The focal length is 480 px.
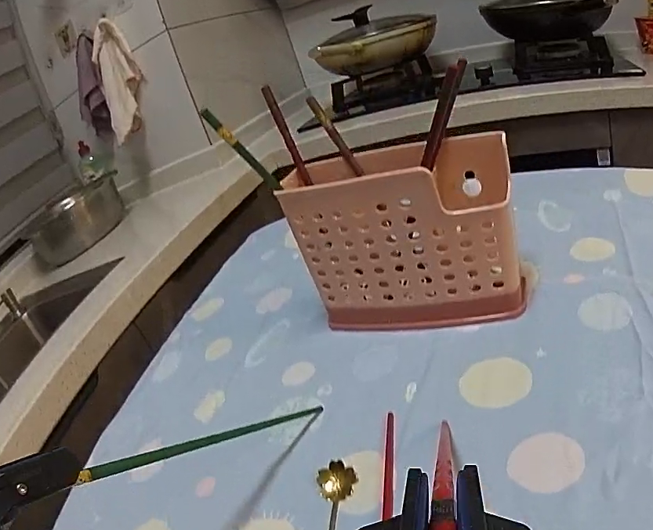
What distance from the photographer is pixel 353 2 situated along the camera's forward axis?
1345mm

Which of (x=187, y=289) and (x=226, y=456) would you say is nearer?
(x=226, y=456)

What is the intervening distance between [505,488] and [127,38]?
1.16 m

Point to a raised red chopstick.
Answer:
(443, 489)

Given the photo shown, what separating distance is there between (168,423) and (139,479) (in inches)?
2.59

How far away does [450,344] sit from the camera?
1.267ft

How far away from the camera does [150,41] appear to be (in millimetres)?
978

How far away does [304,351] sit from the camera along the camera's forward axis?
44.9 centimetres

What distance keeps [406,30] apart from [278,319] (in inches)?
32.57

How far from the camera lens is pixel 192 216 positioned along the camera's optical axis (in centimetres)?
80.9

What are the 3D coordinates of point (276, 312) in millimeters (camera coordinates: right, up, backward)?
(-55, -50, -529)

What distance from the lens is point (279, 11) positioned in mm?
1415

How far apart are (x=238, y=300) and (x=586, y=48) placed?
3.084 ft

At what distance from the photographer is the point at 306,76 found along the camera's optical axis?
1.52 meters

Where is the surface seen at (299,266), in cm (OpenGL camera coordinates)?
(-3.4, -0.1, -60.3)

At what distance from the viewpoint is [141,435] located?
43.7 centimetres

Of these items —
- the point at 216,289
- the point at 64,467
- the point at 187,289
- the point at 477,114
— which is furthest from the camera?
the point at 477,114

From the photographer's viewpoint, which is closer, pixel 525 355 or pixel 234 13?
pixel 525 355
